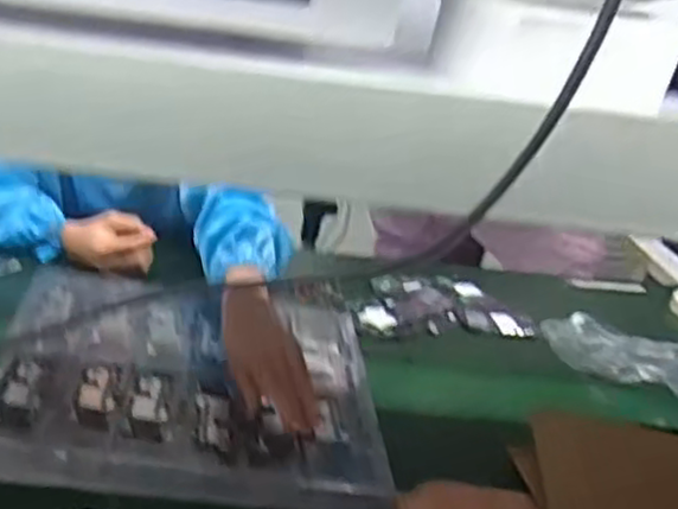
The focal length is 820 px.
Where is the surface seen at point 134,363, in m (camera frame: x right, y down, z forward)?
(-0.245, 0.131, 0.952)

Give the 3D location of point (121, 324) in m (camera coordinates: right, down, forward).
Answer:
(-0.278, 0.090, 1.021)

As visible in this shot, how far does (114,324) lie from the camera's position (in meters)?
1.017

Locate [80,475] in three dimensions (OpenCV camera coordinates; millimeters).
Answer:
(-253, 215, 754)

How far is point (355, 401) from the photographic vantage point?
96.3 cm

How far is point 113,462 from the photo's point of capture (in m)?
0.775

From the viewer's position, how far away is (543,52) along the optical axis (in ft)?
1.224

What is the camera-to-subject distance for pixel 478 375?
4.086 ft

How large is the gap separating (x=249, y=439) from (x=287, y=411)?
5.3 centimetres

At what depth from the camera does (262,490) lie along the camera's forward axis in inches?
30.89

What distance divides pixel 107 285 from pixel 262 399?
35.0cm

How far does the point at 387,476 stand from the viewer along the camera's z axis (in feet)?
2.785

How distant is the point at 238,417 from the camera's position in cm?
90.3

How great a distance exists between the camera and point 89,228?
119.9 cm
